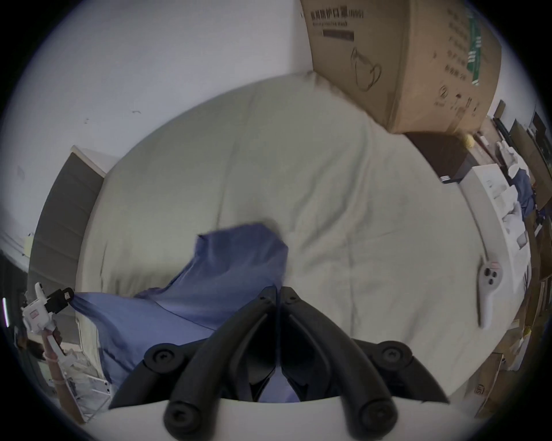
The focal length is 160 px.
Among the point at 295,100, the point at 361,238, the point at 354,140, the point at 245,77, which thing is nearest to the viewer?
the point at 361,238

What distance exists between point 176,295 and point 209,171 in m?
0.275

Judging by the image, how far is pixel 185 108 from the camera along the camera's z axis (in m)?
0.625

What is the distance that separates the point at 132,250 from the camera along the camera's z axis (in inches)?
12.41

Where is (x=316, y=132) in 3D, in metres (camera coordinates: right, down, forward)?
(0.094, -0.206, 0.337)

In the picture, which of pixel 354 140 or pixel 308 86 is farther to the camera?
pixel 308 86

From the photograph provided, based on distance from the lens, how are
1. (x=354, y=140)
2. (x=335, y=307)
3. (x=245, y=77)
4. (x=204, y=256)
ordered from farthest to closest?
(x=245, y=77), (x=354, y=140), (x=204, y=256), (x=335, y=307)

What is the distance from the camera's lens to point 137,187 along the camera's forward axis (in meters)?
0.431

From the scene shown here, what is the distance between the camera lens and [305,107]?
396mm

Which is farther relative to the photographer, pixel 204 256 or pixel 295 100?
pixel 295 100

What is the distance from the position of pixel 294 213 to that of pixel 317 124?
0.834 ft

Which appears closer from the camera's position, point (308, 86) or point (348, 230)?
point (348, 230)

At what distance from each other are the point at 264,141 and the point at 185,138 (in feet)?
1.063

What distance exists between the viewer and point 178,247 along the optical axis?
284 mm

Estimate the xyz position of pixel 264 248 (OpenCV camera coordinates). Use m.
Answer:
(-0.018, 0.041, 0.242)

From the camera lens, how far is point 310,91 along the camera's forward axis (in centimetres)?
44.5

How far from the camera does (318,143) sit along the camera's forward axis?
319 millimetres

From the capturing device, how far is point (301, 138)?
33.5 centimetres

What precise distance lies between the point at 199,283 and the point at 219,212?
13.4cm

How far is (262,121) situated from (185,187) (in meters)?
0.267

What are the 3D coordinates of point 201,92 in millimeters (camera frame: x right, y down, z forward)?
(-360, -625, 581)

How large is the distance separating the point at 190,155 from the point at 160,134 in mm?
432

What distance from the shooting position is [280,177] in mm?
298
